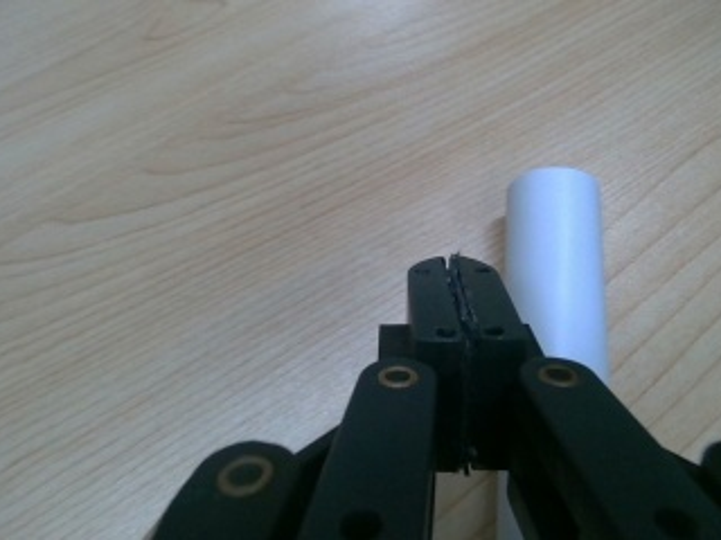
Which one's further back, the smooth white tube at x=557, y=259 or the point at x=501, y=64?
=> The point at x=501, y=64 is the farther one.
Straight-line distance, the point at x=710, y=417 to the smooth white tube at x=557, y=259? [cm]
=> It's about 6.0 centimeters.
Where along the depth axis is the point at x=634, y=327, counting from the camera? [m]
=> Approximately 0.131 meters.
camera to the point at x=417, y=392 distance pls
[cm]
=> The camera is 6.9 centimeters from the point at x=417, y=392.
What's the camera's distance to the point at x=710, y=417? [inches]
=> That's 4.8 inches.
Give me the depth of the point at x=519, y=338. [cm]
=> Somewhere near 7.6 centimeters.
